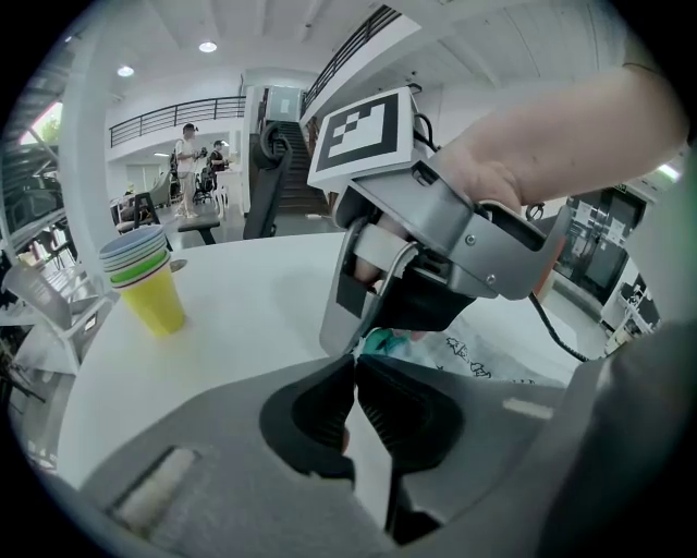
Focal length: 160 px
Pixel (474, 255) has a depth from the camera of 9.6 cm.
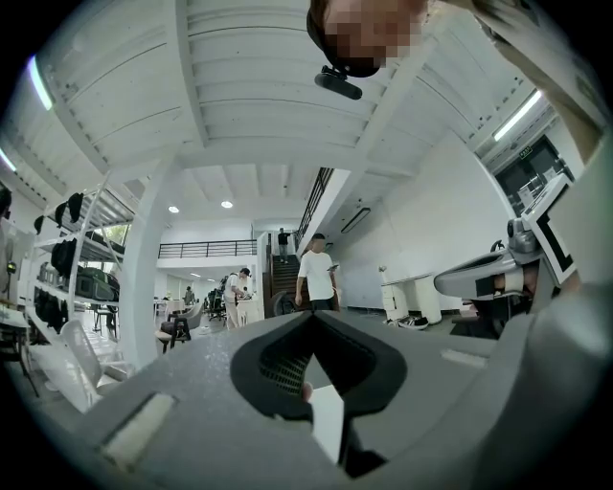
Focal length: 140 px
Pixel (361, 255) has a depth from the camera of 404.6 cm.
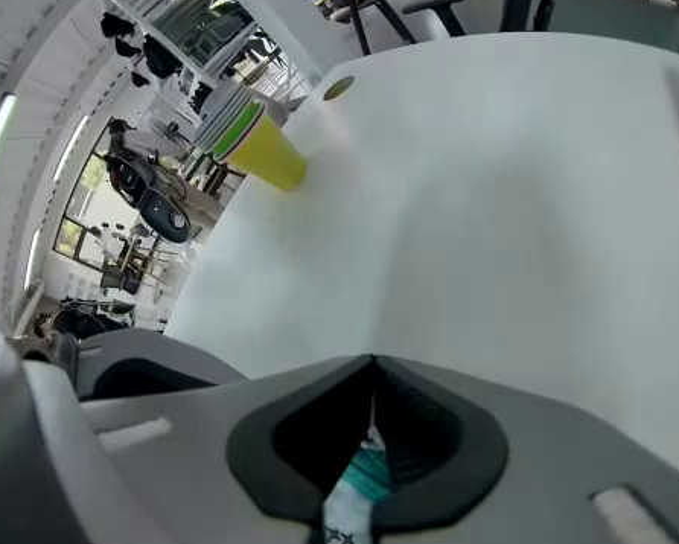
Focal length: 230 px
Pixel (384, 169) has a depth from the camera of 18.1 cm.
